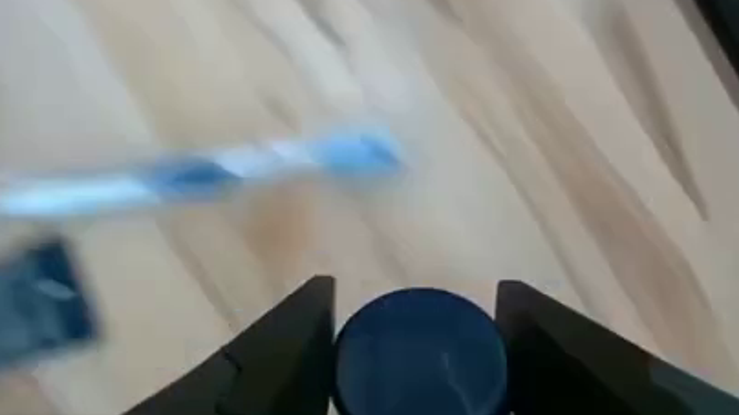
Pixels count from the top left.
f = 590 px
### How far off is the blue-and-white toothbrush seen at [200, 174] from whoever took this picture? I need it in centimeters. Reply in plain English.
That's 24.1 cm.

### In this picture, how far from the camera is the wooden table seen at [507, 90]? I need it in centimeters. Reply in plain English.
Approximately 25.4 cm.

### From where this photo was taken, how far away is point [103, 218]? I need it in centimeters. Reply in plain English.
23.8 cm or so.

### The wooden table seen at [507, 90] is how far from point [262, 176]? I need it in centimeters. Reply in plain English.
Best guess: 11.1 cm.

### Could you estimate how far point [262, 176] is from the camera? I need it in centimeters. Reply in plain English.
24.3 cm or so.

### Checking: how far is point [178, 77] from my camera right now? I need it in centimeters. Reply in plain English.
24.0 cm, roughly.

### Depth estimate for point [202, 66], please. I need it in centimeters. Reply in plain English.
Roughly 24.0 cm from the viewpoint.

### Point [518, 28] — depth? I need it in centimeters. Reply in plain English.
The depth is 25.4 cm.

